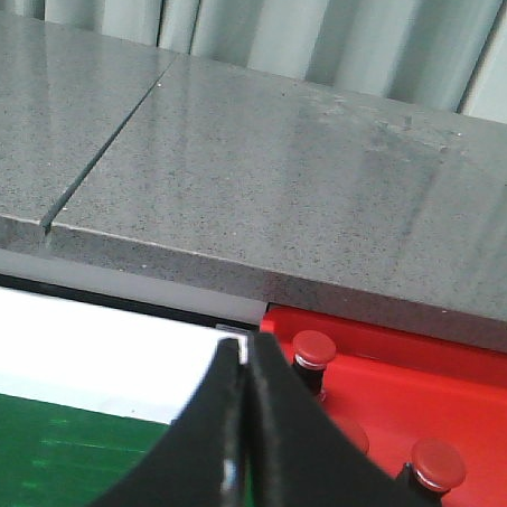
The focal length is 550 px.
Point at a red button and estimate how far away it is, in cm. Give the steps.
Position in the image: (438, 463)
Edges: (416, 472), (459, 455)
Apparent size = sqrt((459 - 416)^2 + (472 - 455)^2) = 46 px
Actual size: about 3.5 cm
Distance = focal length * actual size / apparent size = 550 * 3.5 / 46 = 41.8 cm
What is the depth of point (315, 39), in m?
1.059
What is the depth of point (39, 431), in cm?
36.4
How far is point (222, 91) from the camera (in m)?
0.927
